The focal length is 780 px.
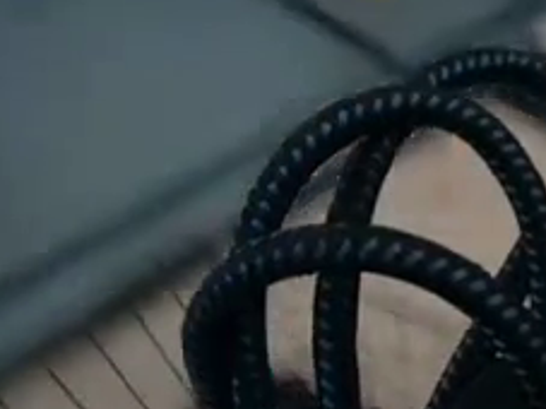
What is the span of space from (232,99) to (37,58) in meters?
0.641

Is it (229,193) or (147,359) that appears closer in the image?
(147,359)

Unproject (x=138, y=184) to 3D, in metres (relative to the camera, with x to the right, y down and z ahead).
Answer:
(-0.314, -0.046, 2.078)

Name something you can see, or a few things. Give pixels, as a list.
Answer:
- black cable (426, 263)

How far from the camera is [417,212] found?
64.7 cm

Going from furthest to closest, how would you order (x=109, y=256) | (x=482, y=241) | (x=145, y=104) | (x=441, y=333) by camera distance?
1. (x=145, y=104)
2. (x=109, y=256)
3. (x=482, y=241)
4. (x=441, y=333)

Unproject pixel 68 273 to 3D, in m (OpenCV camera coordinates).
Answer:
(-0.434, 0.156, 1.883)

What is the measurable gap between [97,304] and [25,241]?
4.703 feet

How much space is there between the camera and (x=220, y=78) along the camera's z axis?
2.383 m

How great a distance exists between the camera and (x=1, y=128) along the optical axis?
2325 mm

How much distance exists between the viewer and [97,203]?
6.708ft

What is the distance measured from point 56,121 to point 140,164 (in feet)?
1.069

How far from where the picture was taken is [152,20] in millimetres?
2662

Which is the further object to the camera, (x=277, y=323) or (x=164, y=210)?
(x=164, y=210)

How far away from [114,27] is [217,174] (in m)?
0.825

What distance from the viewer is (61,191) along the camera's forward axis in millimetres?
2102

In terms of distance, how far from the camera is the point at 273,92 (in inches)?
90.65

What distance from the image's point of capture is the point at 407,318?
56.8 centimetres
